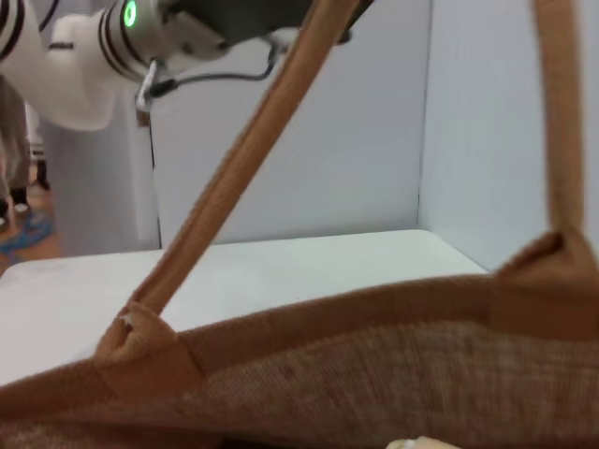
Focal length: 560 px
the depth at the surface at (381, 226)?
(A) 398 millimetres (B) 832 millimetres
(B)
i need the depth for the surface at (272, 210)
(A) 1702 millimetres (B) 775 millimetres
(B)
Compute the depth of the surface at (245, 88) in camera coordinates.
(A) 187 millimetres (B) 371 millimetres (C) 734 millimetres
(C)
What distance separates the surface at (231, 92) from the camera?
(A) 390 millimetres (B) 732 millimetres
(B)
